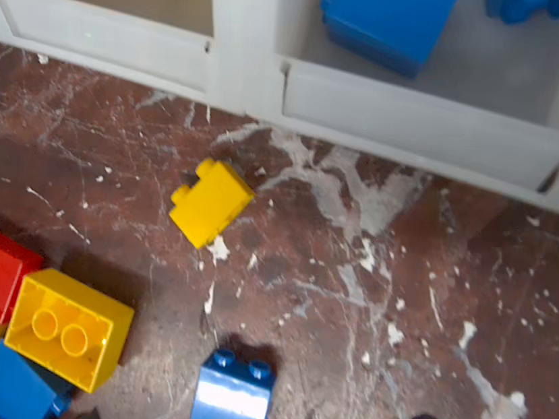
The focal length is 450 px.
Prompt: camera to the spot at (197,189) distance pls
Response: ~7.6 in

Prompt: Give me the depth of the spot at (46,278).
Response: ~8.2 in

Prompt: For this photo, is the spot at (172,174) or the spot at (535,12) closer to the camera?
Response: The spot at (535,12)

